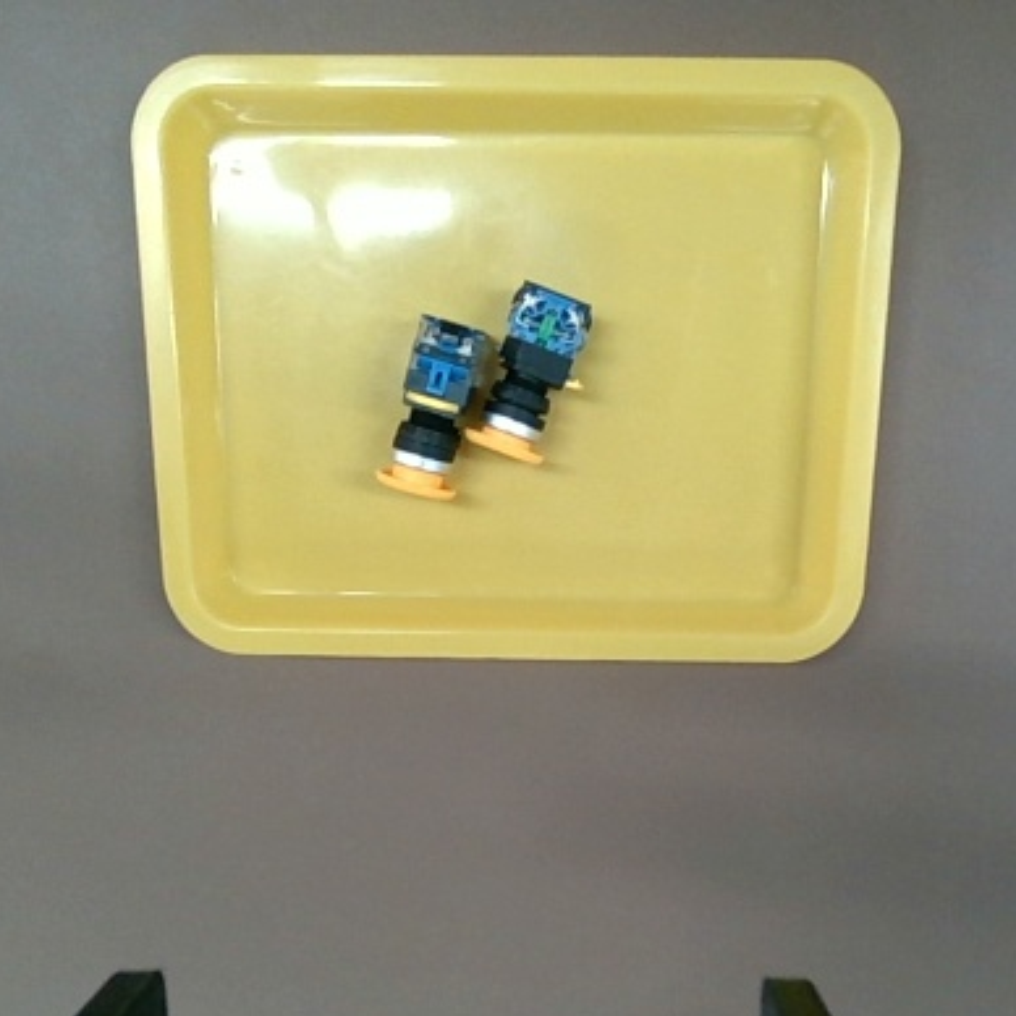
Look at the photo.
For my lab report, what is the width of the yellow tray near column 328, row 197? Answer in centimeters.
Around 33.1 centimeters, I'd say.

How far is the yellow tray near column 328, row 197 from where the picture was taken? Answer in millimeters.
I'd estimate 469 millimeters.

